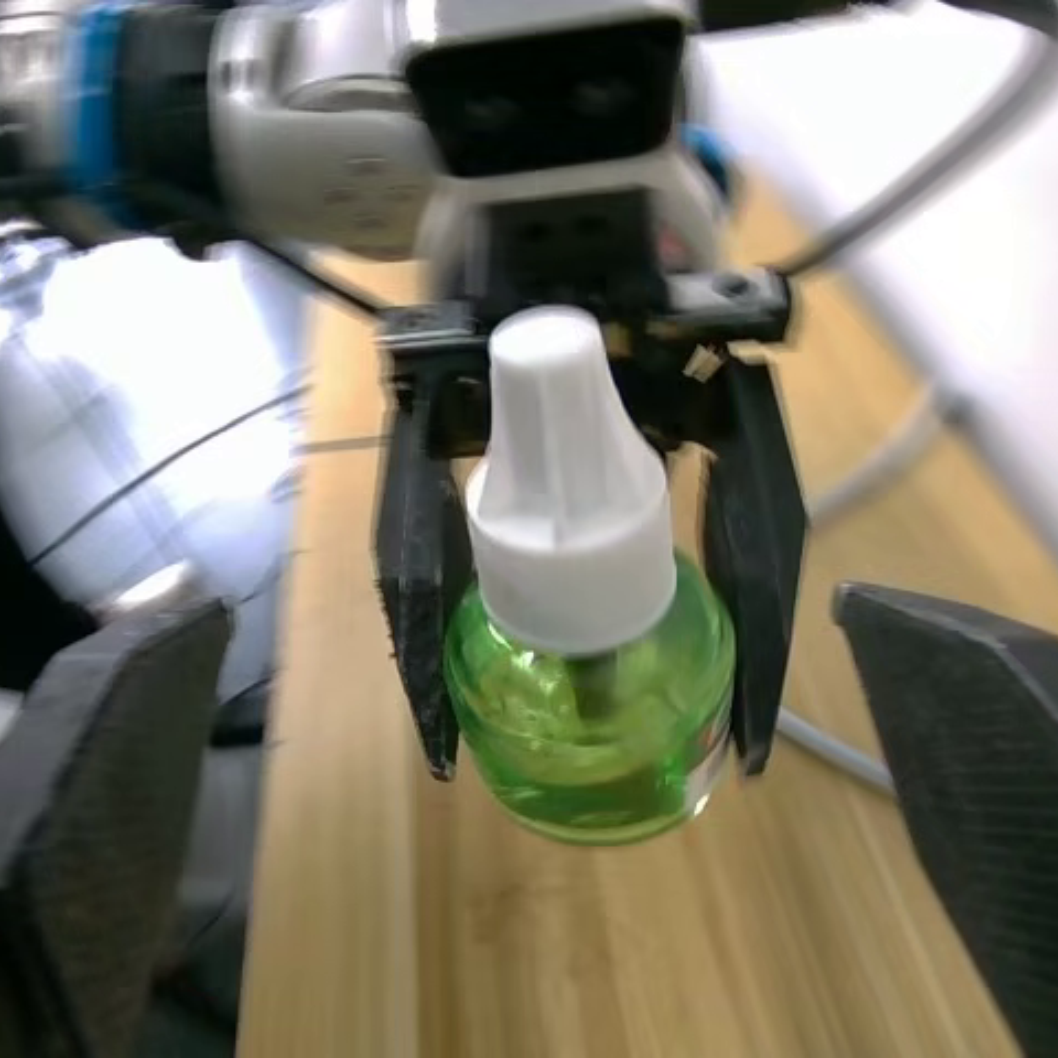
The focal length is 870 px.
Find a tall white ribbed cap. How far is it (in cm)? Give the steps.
Pixel: (565, 494)
Edge pixels: (543, 307), (586, 652)
Size in pixels = sqrt((586 - 543)^2 + (652 - 307)^2) = 348 px
True size ≈ 4.3 cm
Distance from the camera = focal length * true size / size in pixels = 870 * 4.3 / 348 = 10.8 cm
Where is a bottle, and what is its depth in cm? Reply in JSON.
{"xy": [589, 640], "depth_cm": 10.9}
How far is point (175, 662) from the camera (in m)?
0.085
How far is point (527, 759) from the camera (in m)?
0.120
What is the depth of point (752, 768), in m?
0.128
